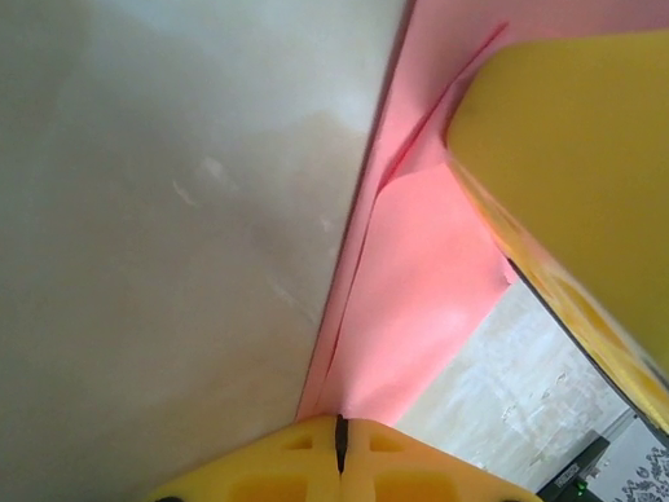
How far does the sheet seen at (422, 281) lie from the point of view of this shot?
9.0 cm

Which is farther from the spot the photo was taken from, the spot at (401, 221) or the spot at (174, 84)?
the spot at (401, 221)

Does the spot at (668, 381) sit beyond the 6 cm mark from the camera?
no

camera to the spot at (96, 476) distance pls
6.2 cm

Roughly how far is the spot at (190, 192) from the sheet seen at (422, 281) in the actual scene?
5.0 cm

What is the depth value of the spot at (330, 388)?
8.8 cm

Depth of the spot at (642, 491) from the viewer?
64.5 cm

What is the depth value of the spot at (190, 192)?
5.1 cm

